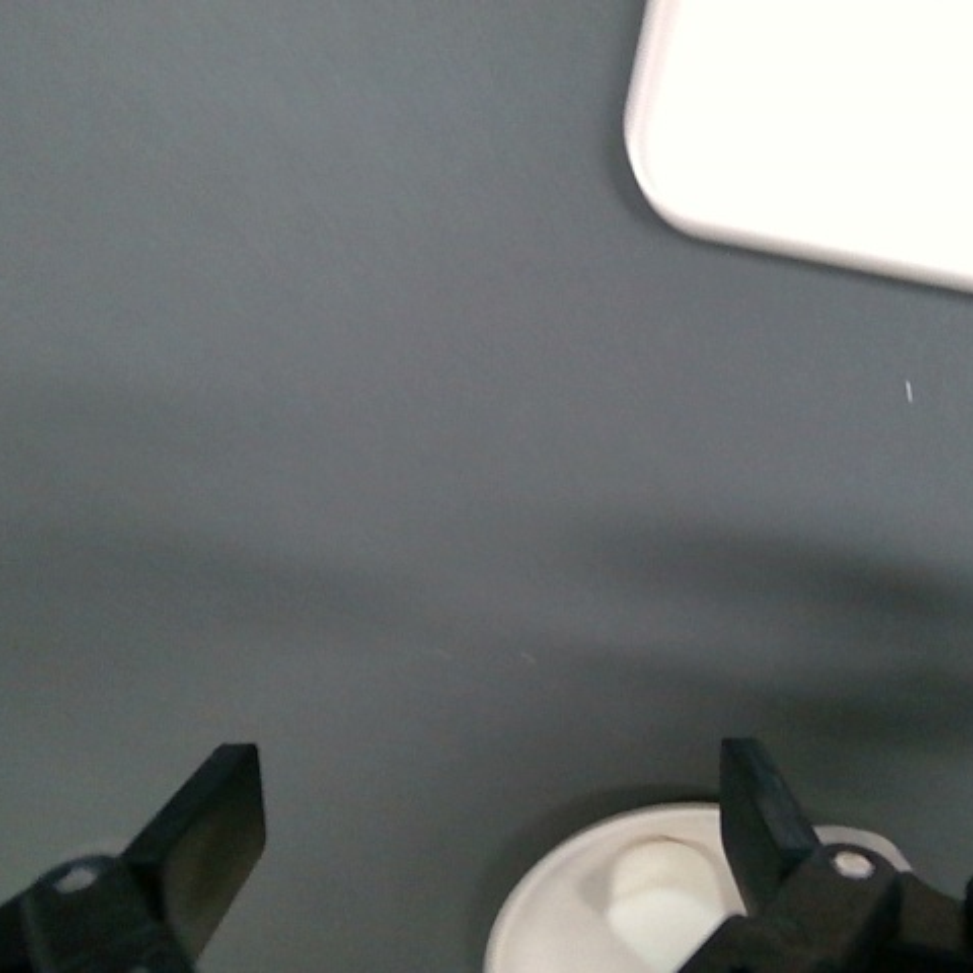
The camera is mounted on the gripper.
- the plate at pixel (570, 925) left-right relation to gripper: right
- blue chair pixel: can't see any blue chair
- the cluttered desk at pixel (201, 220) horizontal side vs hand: not in the image
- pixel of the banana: can't see any banana
